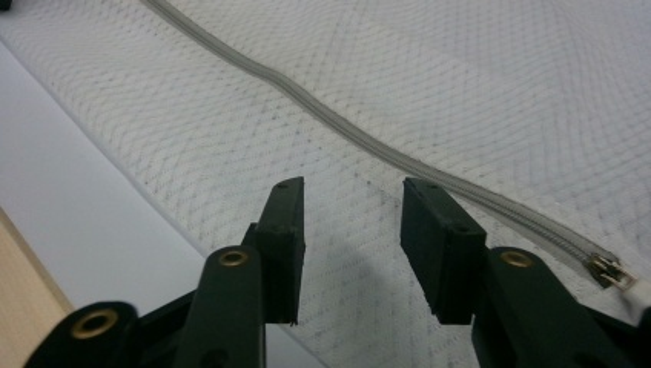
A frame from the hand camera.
Please tell me whether the zipper @ x=361, y=138 or the spot at x=584, y=295 is farther from the camera.
The farther one is the zipper @ x=361, y=138.
From the camera, how far is the spot at x=355, y=341 (cm)?
Somewhere near 12.9 cm.
Looking at this photo, what's the depth of the spot at x=120, y=226 (cm)?
15.4 cm.
I'm trying to tell which is farther from the camera, the spot at x=493, y=42 or the spot at x=267, y=230.
The farther one is the spot at x=493, y=42.
Estimate how far from the lens the spot at x=232, y=212 is. (in cm)
15.3 cm or so.
What's the z-distance of the spot at x=372, y=227 from the camera (cm)?
I'd say 14.8 cm.
